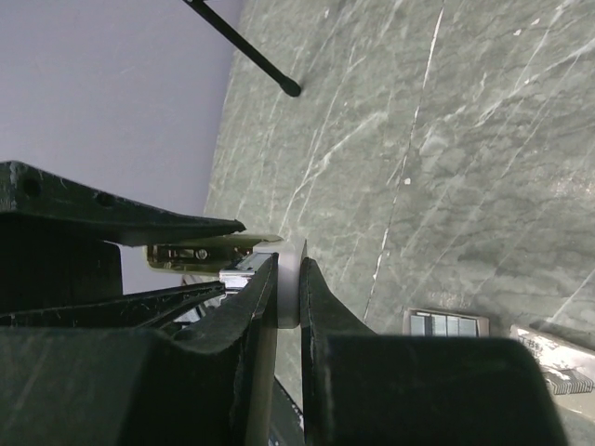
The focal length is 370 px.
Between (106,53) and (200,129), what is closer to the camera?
(106,53)

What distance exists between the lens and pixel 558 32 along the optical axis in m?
0.211

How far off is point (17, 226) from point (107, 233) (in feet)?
0.121

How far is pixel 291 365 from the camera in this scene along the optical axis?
0.145ft

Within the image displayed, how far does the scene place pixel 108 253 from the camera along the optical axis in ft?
0.698

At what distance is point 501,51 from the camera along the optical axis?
24.0cm

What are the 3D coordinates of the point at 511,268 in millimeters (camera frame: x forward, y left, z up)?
(219, -125, -29)

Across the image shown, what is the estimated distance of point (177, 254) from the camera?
0.810 ft

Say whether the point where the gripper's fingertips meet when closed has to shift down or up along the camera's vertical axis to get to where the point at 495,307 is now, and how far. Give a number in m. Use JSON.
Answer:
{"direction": "down", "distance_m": 0.035}

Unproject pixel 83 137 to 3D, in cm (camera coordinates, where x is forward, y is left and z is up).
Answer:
(64.3, 39.2, 14.9)

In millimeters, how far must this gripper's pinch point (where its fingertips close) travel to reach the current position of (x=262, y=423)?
82

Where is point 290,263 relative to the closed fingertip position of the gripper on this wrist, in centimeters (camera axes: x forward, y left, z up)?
(-1.7, 0.0, 0.3)

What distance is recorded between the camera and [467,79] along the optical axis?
260mm

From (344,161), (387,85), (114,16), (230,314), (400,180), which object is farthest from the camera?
(114,16)

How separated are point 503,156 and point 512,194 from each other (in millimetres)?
26

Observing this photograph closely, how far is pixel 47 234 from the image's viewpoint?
0.543ft

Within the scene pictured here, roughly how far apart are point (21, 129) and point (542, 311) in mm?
747

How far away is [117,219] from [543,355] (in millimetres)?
222

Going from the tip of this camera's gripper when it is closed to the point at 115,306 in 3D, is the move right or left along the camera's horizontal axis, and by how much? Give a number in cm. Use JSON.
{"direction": "left", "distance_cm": 8.1}

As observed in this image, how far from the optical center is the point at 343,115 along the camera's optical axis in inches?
14.92

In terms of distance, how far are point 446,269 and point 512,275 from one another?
4.6 cm

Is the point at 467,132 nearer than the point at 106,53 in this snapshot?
Yes

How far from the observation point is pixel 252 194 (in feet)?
1.794

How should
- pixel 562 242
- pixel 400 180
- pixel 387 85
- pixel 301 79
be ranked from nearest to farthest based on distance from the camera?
pixel 562 242
pixel 400 180
pixel 387 85
pixel 301 79

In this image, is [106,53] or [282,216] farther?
[106,53]

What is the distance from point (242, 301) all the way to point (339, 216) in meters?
0.275

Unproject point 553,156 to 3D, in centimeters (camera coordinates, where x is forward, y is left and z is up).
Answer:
(20.6, -14.2, 3.7)
